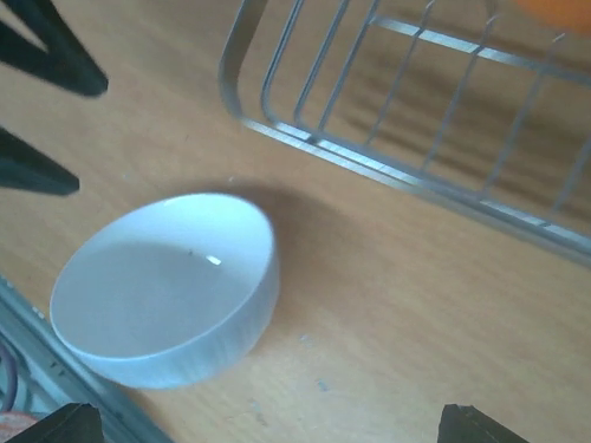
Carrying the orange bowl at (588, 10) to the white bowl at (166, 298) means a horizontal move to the left in the frame.
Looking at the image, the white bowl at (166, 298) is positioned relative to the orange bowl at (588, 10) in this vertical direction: down.
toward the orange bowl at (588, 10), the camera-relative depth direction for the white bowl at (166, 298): closer
